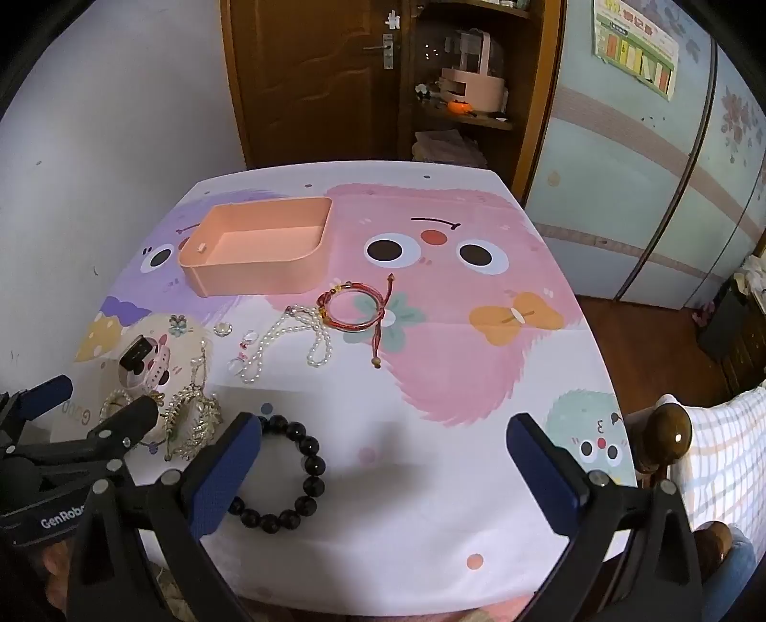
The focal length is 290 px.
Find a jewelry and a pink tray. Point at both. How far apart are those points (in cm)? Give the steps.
Jewelry: at (323, 301), depth ≈ 28.4 cm
Pink tray: at (253, 247), depth ≈ 34.8 cm
Difference across the image ≈ 13.7 cm
Depth difference = 34.8 - 28.4 = 6.4 cm
Distance = sqrt(difference across the image^2 + depth difference^2) = sqrt(13.7^2 + 6.4^2) = 15.1 cm
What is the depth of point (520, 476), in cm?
18.9
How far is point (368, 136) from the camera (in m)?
1.257
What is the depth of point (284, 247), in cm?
34.5
